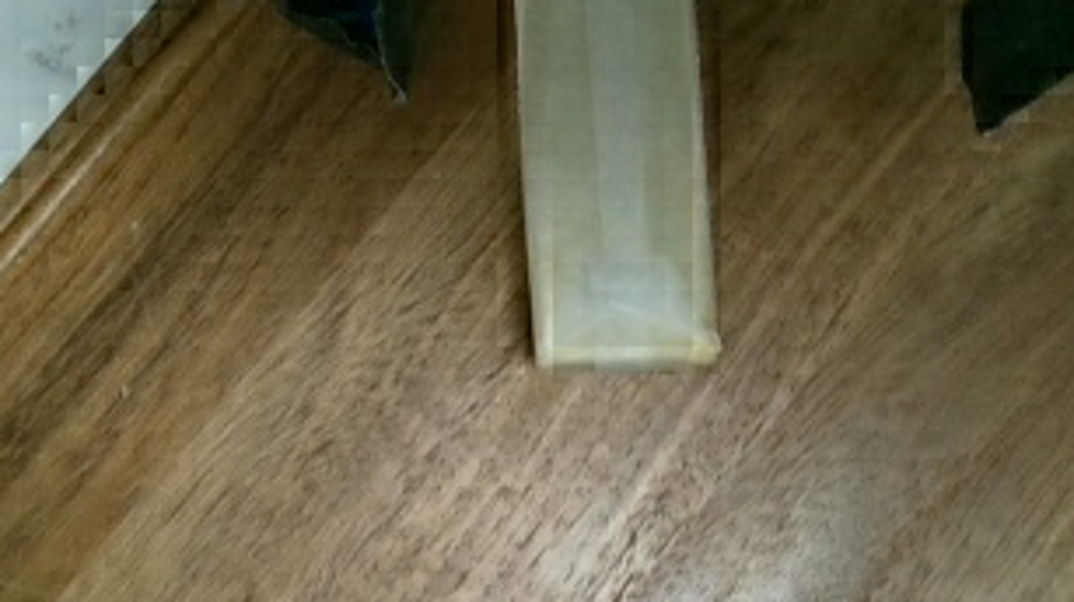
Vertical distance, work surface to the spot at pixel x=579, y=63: 1 inch
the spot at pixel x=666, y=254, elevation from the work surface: 1 inch
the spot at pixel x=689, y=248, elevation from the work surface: 1 inch
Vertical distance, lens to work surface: 9 inches
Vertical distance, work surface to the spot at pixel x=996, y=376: 0 inches
